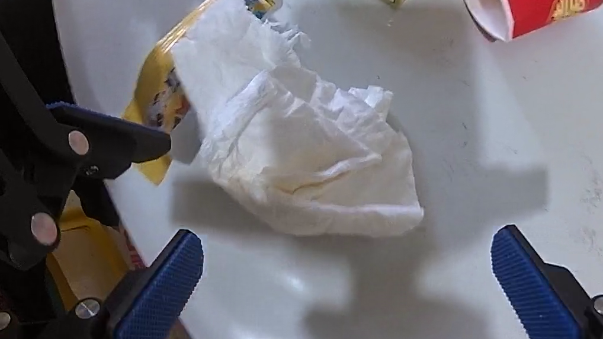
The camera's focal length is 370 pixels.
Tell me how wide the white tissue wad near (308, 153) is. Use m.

0.063 m.

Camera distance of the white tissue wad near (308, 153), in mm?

142 mm.

